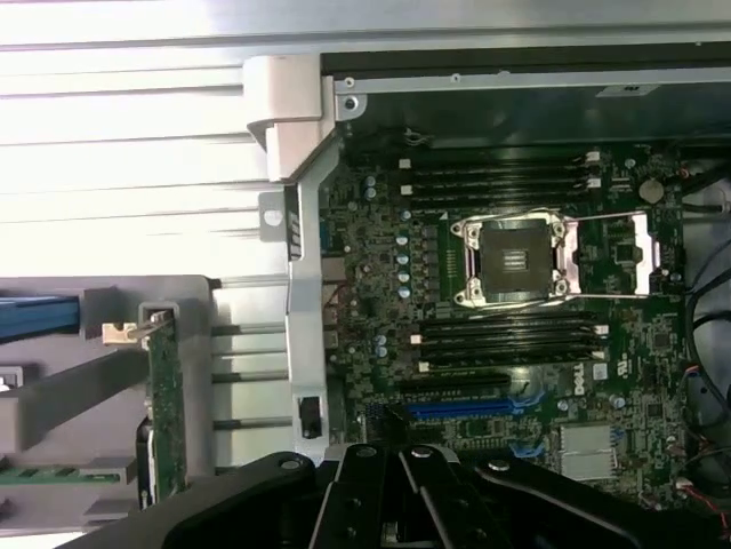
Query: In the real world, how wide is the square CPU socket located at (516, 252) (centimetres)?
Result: 5.9
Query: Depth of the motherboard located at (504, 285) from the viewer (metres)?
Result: 0.361
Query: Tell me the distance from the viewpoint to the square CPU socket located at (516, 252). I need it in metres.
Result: 0.361
